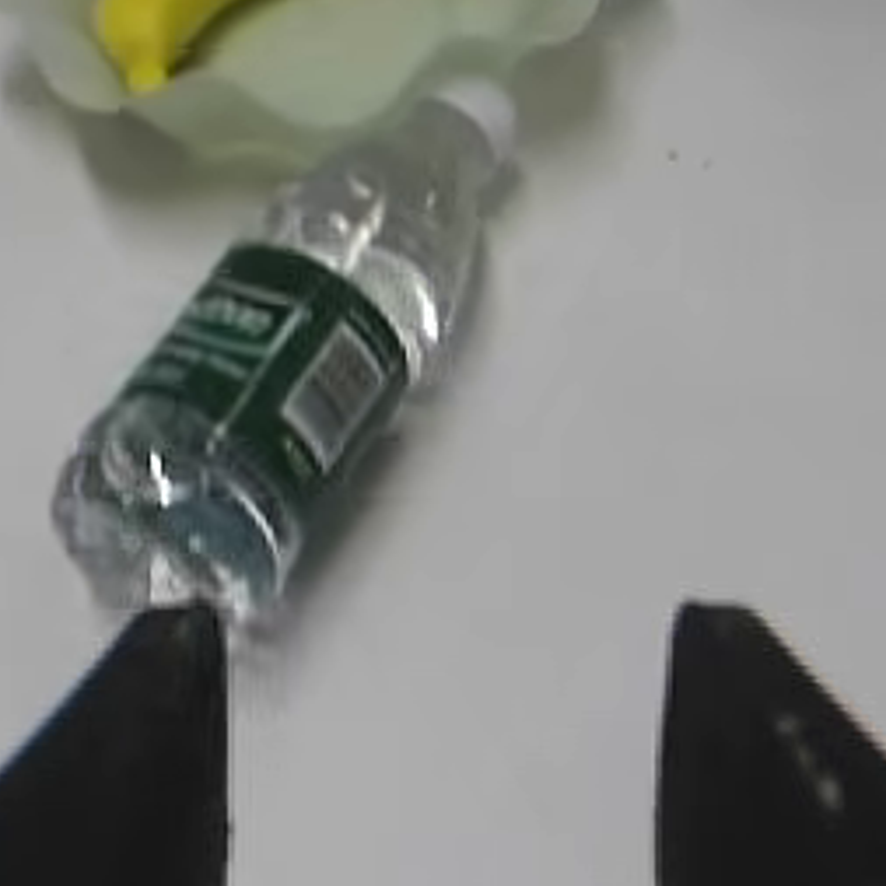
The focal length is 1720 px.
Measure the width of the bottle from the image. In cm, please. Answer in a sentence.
That'd be about 5.5 centimeters.

